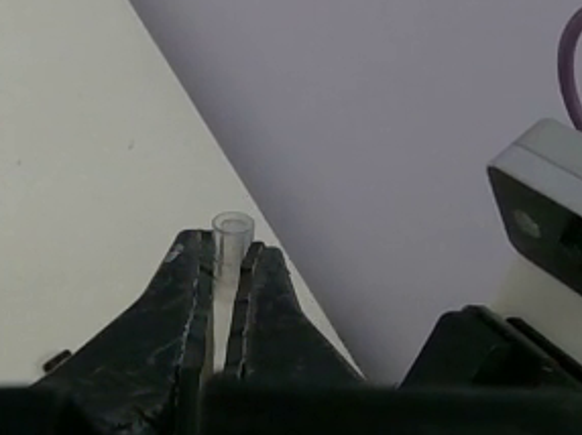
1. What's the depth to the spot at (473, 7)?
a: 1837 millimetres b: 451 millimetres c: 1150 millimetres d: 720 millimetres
d
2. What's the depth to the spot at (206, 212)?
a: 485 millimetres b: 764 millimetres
b
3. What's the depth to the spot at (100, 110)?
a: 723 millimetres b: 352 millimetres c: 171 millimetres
a
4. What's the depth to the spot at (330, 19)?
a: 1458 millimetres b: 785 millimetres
b
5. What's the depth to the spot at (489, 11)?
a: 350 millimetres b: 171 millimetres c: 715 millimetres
c
